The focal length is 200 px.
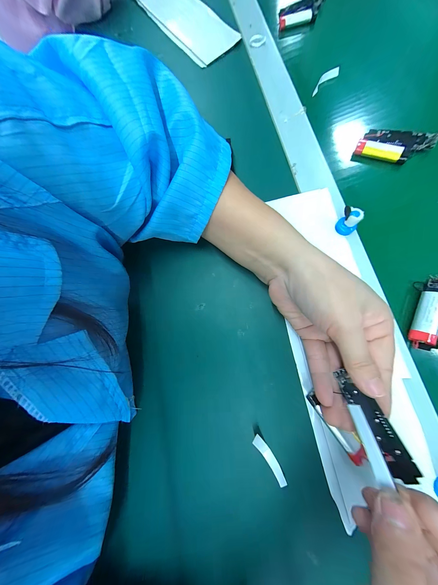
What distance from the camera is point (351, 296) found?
12.9cm

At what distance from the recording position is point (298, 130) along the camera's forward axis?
0.818ft

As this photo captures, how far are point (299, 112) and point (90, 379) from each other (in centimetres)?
37.5

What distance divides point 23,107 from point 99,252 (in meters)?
0.090

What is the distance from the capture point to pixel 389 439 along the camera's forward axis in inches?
5.12

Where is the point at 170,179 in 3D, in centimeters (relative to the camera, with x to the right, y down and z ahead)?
(-4.1, -9.5, 16.5)

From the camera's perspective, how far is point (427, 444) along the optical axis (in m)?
0.148

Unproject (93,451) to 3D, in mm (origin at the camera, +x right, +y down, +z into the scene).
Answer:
(-99, 125, 155)

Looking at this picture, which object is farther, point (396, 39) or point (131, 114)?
point (396, 39)

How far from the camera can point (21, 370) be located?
0.386 feet

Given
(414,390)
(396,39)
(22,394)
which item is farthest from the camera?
(396,39)

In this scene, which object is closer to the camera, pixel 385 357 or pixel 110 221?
pixel 385 357

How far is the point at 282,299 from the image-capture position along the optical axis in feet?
0.540

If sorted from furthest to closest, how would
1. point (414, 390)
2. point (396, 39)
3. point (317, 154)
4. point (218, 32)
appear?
point (396, 39)
point (218, 32)
point (317, 154)
point (414, 390)

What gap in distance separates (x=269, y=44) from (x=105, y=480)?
0.566 m

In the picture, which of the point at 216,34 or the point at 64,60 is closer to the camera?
the point at 64,60

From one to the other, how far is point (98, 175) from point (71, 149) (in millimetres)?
19

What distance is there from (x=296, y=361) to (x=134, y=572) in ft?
0.750

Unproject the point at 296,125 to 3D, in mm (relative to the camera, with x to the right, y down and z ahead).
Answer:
(100, -213, 250)

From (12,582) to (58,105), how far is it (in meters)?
0.279

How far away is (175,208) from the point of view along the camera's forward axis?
176 mm

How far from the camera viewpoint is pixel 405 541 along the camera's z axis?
0.299ft

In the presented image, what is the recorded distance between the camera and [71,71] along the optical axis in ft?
0.493
